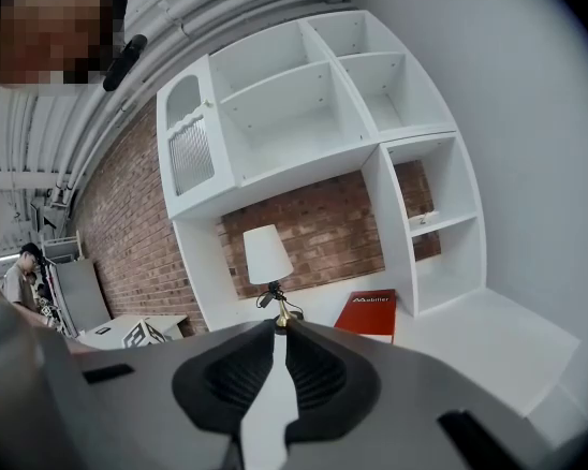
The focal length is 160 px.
* **the point at (205, 203) depth value:** 478 mm
* **estimated 3D distance, the point at (256, 127) to the point at (246, 304):** 830 mm
* **distance between the point at (357, 102) and the point at (205, 203):** 556 mm
* **the point at (175, 318) camera depth:** 915 mm
